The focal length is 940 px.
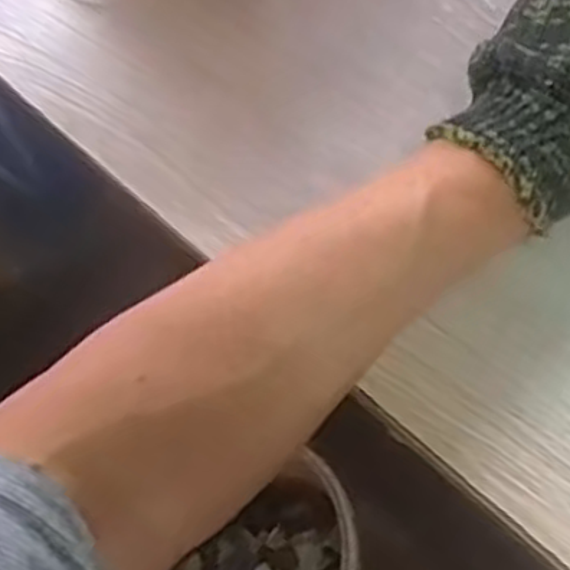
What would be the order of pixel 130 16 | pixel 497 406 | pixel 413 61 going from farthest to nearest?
pixel 130 16
pixel 413 61
pixel 497 406

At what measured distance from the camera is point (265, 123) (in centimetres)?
49.4

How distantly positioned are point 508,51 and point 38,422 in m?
0.242

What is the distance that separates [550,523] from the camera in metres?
0.372

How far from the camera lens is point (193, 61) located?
1.722 ft

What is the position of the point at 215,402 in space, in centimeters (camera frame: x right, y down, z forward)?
(-2.4, 4.2, 35.0)

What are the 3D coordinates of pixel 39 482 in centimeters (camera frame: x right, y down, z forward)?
(-7.6, 6.2, 31.7)

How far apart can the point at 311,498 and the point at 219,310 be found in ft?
2.567

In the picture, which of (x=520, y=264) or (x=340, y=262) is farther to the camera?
(x=520, y=264)

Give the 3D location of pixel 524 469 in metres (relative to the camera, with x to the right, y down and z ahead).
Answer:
(0.098, 0.075, 0.382)

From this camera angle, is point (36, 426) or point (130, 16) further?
point (130, 16)

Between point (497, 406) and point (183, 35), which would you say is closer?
point (497, 406)

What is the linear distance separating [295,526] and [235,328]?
30.95 inches

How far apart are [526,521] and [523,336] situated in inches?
3.01

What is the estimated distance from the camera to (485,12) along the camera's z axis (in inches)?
19.69

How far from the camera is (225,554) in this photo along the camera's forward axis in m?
1.118

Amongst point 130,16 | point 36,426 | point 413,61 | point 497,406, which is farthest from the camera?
point 130,16

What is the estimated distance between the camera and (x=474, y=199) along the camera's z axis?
1.243 ft

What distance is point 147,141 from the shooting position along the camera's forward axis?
51.6cm

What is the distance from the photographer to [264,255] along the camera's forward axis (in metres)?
0.372

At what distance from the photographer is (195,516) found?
0.366m

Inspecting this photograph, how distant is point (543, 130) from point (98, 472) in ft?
0.719

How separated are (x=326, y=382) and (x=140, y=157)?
0.199 m
